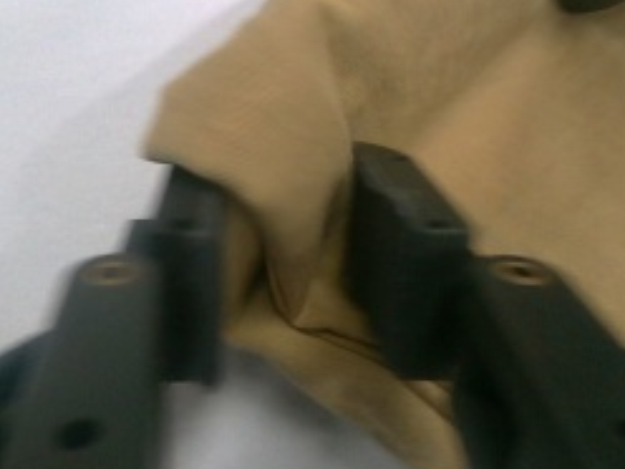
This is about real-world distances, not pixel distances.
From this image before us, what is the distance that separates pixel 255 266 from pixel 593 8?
0.394ft

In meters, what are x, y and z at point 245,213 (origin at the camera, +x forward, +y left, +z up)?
(0.091, 0.011, 0.004)

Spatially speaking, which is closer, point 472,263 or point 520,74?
point 472,263

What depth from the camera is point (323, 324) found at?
0.324 feet

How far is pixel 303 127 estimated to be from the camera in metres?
0.09

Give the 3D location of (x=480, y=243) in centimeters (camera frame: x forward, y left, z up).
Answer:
(12.1, -3.5, -0.2)

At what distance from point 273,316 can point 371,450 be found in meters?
0.03

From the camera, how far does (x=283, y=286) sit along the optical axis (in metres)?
0.10

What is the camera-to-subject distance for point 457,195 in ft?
0.41

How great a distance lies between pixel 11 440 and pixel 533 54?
0.15 metres

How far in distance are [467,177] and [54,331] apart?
0.10 metres

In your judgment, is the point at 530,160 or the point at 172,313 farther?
the point at 530,160

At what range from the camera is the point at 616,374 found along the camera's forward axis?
0.06 m

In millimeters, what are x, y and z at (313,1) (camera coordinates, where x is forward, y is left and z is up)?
(102, 0, 43)

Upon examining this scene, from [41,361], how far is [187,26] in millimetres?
97

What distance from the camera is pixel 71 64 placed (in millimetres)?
118

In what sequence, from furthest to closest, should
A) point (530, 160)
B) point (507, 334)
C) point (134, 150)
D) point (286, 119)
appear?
point (530, 160) → point (134, 150) → point (286, 119) → point (507, 334)

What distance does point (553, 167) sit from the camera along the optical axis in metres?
0.14

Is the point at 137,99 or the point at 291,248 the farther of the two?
the point at 137,99

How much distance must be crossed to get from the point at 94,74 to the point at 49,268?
0.151 ft

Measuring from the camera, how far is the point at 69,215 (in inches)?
4.15

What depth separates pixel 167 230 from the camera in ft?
0.25

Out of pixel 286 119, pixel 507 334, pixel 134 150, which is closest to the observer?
pixel 507 334
